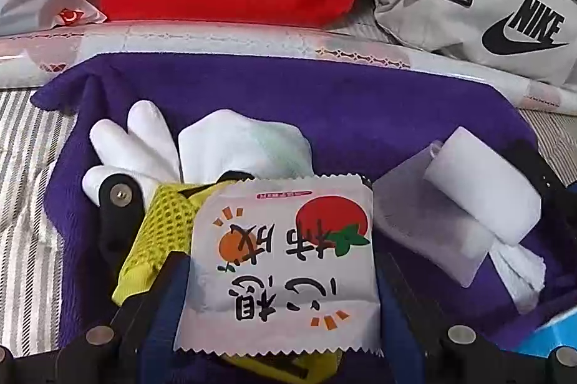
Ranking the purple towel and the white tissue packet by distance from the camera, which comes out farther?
purple towel
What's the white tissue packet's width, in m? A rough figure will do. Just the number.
0.06
